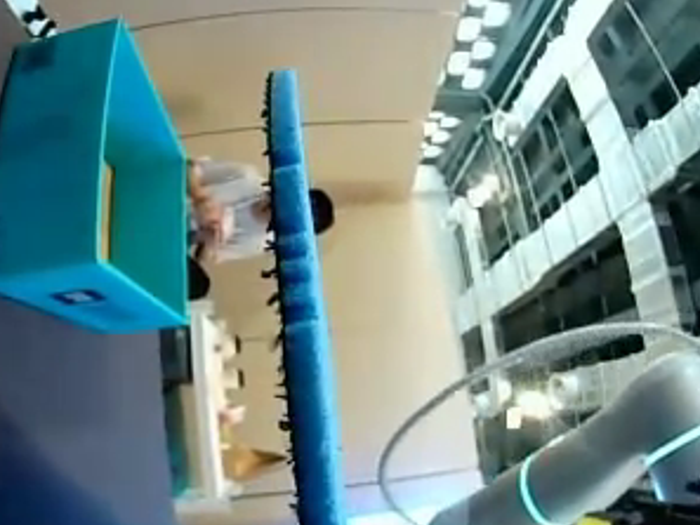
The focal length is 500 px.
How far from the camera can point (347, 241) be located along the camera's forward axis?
2806 mm

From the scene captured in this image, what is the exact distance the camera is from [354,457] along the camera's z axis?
222.4 cm

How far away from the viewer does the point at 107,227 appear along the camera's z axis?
0.768m

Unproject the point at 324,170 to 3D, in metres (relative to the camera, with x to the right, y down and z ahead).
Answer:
(-0.155, -0.566, 3.020)

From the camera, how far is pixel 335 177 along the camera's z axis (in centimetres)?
309.8

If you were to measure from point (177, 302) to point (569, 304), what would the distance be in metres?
6.164

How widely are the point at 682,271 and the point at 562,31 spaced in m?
3.126

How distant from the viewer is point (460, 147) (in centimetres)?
764.0

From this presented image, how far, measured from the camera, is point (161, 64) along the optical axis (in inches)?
82.49

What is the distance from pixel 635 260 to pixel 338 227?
3.444 meters

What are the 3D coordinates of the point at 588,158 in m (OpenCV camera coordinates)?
(2.826, -1.332, 5.433)

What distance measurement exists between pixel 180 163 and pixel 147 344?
0.383 m

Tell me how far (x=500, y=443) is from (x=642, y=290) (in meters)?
3.368

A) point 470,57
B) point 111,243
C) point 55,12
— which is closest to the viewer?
point 111,243

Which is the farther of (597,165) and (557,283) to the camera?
(557,283)

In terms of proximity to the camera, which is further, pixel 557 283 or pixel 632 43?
pixel 557 283

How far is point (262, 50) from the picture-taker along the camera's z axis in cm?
213.4

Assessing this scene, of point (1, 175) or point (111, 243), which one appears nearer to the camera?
point (1, 175)

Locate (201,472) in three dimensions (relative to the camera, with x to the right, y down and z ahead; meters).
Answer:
(-0.561, 0.773, 1.689)

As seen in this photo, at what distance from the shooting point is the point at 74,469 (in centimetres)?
53.0

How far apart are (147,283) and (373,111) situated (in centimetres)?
208.2

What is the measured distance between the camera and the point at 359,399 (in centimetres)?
237.1

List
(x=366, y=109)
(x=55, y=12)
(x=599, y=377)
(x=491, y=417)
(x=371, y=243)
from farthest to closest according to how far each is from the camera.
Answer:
(x=491, y=417) > (x=599, y=377) > (x=371, y=243) > (x=366, y=109) > (x=55, y=12)
